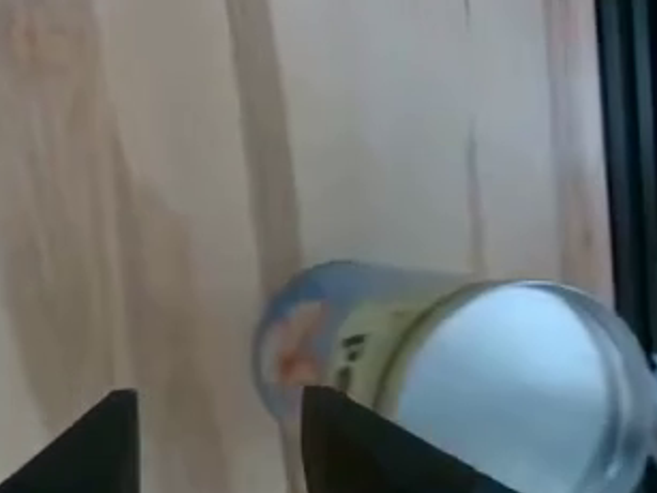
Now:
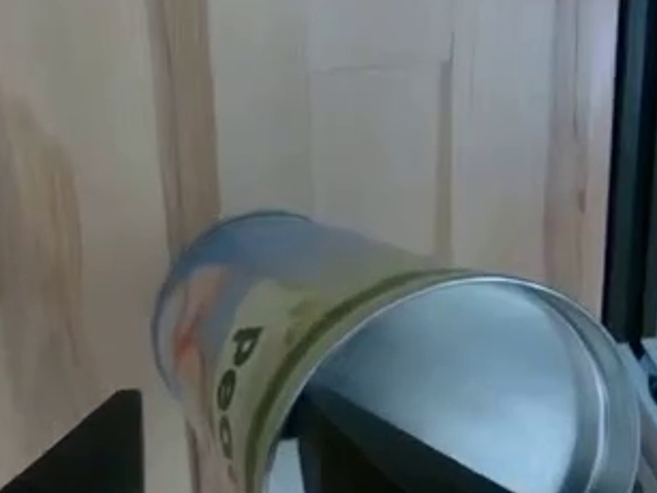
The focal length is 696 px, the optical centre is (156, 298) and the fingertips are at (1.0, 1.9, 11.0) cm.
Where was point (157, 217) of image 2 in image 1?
[253, 271]
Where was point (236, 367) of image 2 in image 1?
[352, 363]
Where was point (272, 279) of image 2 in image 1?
[368, 300]
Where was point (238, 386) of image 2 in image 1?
[356, 380]
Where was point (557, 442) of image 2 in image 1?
[590, 431]
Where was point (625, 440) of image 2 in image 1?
[640, 425]
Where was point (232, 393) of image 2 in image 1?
[351, 386]
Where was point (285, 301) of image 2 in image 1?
[383, 310]
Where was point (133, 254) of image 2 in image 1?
[235, 301]
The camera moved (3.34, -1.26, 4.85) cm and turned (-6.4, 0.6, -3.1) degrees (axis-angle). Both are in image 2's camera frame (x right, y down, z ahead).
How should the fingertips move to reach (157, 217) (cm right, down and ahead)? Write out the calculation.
Match in image 1: (253, 271)
Lens distortion: small
Corrected for the turn = (253, 271) rotated by (6.4, -0.6, 3.1) degrees = (250, 198)
Shift in x = 250 − 157 = 93 px
Pixels from centre = 250 − 156 = 94 px
Depth = (focal length × move right − pixels from centre × move ahead) / shift = (696 × 3.34 − 94 × 4.85) / 93 = (2324.64 − 455.9) / 93 = 1868.74 / 93 = 20.1 cm
Right of the camera = (x − centre x) × depth / focal length = (157 − 156) × 20.1 / 696 = 0.0 cm
Down from the camera = (y − centre y) × depth / focal length = (217 − 298) × 20.1 / 696 = -2.3 cm
From the fingertips = (right, down, depth) − fingertips = (0.0, -2.3, 20.1) − (1.0, 1.9, 11.0) = (-1.0, -4.2, 9.1) cm
Between the fingers? no
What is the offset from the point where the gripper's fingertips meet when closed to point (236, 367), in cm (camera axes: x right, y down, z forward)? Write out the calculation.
Match in image 1: (352, 363)
Lens distortion: small
Corrected for the turn = (352, 363) rotated by (6.4, -0.6, 3.1) degrees = (342, 295)
Shift in x = 342 − 236 = 106 px
Pixels from centre = 342 − 156 = 186 px
Depth = (focal length × move right − pixels from centre × move ahead) / shift = (696 × 3.34 − 186 × 4.85) / 106 = (2324.64 − 902.1) / 106 = 1422.54 / 106 = 13.4 cm
Right of the camera = (x − centre x) × depth / focal length = (236 − 156) × 13.4 / 696 = 1.5 cm
Down from the camera = (y − centre y) × depth / focal length = (367 − 298) × 13.4 / 696 = 1.3 cm
From the fingertips = (right, down, depth) − fingertips = (1.5, 1.3, 13.4) − (1.0, 1.9, 11.0) = (0.5, -0.6, 2.4) cm
Between the fingers? no
